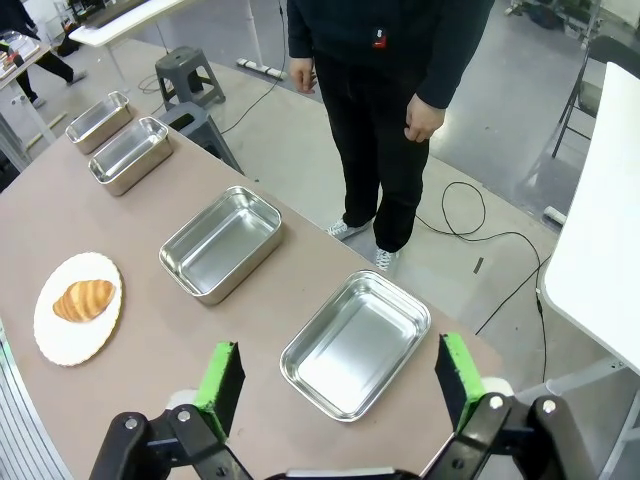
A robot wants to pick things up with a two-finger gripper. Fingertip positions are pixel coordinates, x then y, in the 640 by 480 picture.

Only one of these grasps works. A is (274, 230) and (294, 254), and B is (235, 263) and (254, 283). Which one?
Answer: B

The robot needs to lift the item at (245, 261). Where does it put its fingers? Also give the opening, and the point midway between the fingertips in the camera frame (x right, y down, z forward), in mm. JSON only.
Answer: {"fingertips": [[248, 250], [262, 277]], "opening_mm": 55, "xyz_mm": [-100, 25, 542]}

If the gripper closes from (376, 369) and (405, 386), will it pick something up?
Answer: Yes

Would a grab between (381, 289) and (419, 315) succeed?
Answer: No

